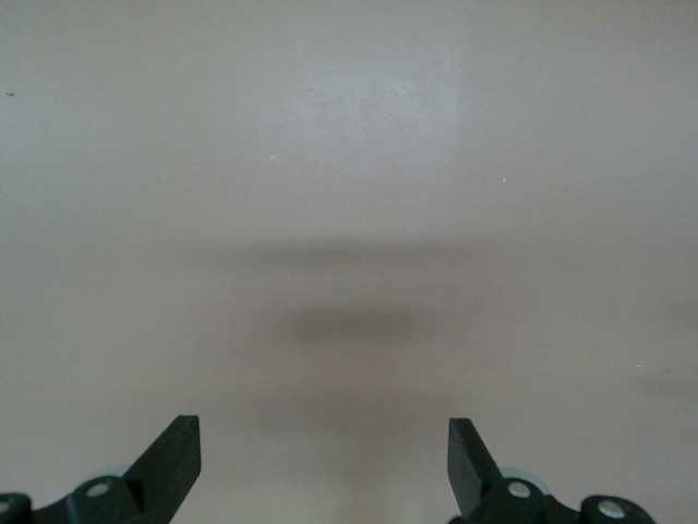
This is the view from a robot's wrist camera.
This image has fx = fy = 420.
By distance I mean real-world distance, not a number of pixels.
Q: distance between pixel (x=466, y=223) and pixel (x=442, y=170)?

about 69 millimeters

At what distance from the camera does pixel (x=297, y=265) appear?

about 530 millimeters

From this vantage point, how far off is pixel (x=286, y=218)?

about 516 millimeters

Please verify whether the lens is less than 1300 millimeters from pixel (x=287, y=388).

yes

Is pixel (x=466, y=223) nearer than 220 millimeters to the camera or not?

no

